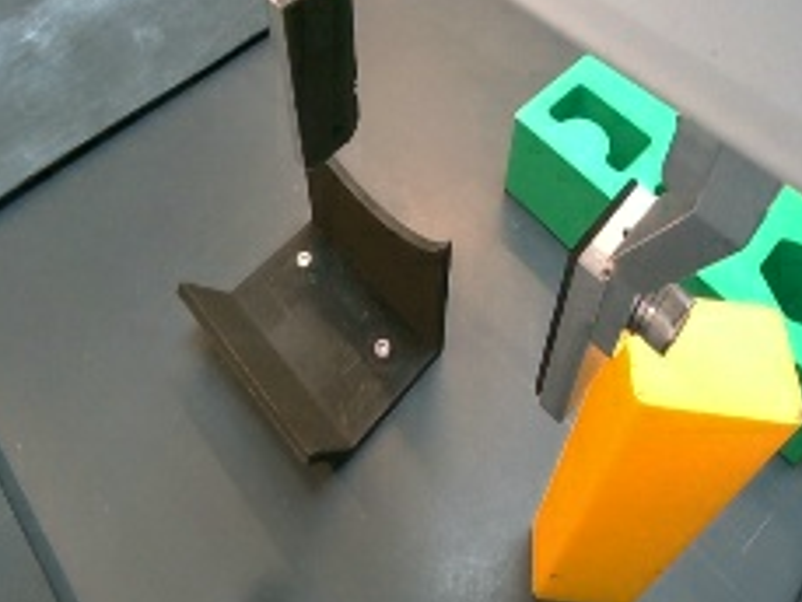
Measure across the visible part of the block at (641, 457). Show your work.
Physical size ~ 15.2 cm
Endpoints: (532, 577), (776, 312)
Size in pixels = sqrt((776 - 532)**2 + (577 - 312)**2) = 360 px
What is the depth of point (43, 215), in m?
0.396
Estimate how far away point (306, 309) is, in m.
0.352
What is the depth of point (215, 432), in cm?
32.1
